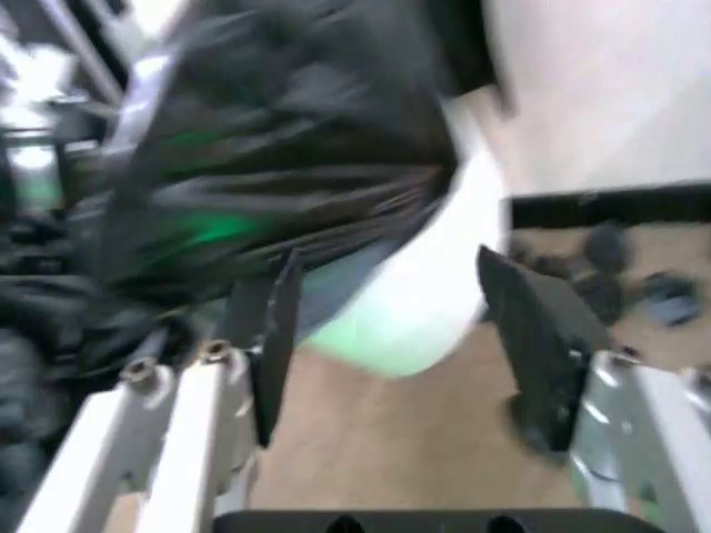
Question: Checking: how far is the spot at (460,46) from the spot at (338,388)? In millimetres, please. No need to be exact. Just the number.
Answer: 429

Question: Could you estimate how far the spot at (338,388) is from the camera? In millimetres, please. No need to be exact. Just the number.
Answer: 612

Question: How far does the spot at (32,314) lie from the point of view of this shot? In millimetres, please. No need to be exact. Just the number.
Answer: 796

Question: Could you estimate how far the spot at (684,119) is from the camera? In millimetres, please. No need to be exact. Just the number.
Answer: 425

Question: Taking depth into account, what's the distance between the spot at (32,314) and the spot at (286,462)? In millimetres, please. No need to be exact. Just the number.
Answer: 663

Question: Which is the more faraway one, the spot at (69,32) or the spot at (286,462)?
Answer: spot at (69,32)

